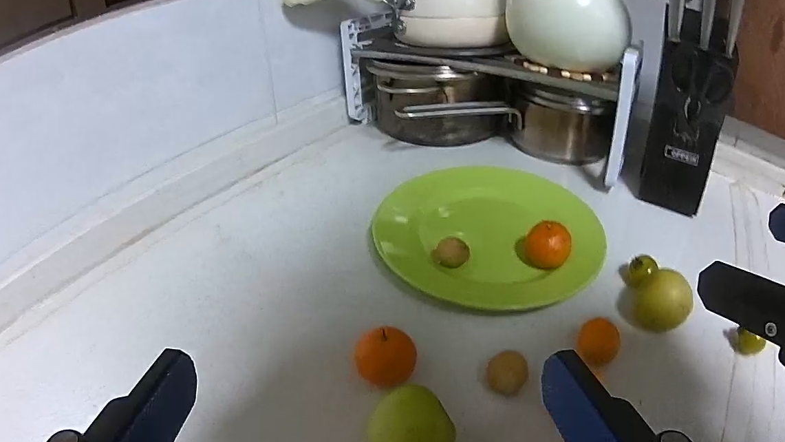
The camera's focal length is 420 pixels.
Please state which is smaller in reality, the orange at (382,350) or the small brown round fruit at (505,372).
small brown round fruit
Direction check: does moving the small brown round fruit at (505,372) to the orange at (382,350) mean going left or right in the image?
left
what's the camera-frame offset from the orange at (382,350) to the green plate at (490,208) (left/right, up/down, forward/back)? Measure in m.
right: 0.118, then up: 0.099, then forward: 0.171
In the wrist camera image, which vertical direction is the small brown round fruit at (505,372) from the green plate at (490,208)? Reply with down or up.
down
Does sliding the green plate at (490,208) across to the small brown round fruit at (505,372) bring it closer to the camera or take it farther from the camera?
closer
